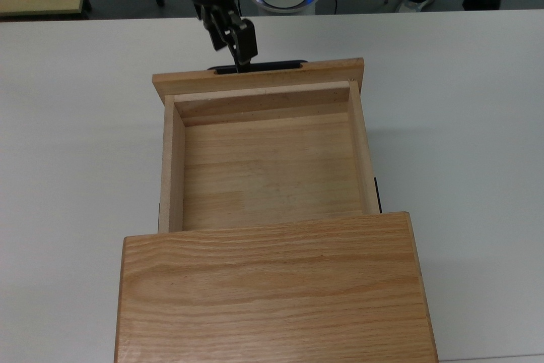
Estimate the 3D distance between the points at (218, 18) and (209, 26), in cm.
6.9
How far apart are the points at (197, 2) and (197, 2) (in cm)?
0.1
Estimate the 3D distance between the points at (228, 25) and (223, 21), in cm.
0.9
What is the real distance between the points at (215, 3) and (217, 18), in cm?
3.5
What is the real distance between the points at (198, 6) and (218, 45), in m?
0.07
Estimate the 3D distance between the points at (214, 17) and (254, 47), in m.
0.07
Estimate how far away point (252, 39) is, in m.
0.61
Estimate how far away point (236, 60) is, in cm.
65.4
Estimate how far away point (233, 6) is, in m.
0.59
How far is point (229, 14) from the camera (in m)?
0.59
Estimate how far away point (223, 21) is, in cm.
60.1
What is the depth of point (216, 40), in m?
0.69
